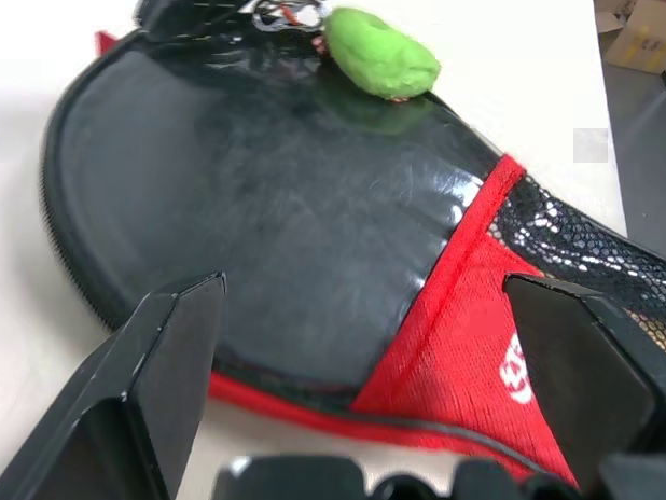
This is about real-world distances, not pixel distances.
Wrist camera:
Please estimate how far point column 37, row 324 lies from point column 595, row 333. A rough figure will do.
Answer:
approx. 16 centimetres
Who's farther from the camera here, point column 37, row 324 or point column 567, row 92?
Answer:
point column 567, row 92
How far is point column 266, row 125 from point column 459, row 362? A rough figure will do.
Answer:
approx. 12 centimetres
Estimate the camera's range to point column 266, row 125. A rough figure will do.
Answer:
approx. 17 centimetres
